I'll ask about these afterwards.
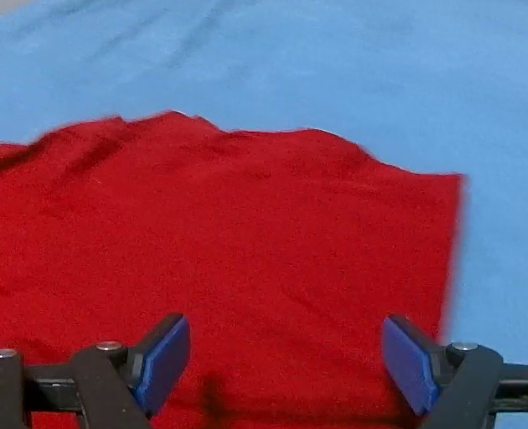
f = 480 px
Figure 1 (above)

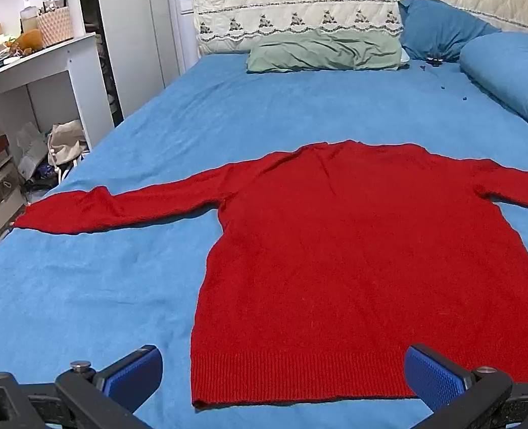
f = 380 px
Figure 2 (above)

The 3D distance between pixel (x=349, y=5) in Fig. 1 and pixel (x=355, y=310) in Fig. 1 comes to 53.1 centimeters.
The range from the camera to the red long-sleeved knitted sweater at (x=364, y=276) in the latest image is 40.4 centimeters.
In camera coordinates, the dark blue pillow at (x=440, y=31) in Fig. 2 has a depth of 145.9 centimeters.
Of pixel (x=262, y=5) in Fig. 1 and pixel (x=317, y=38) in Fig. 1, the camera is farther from pixel (x=262, y=5) in Fig. 1.
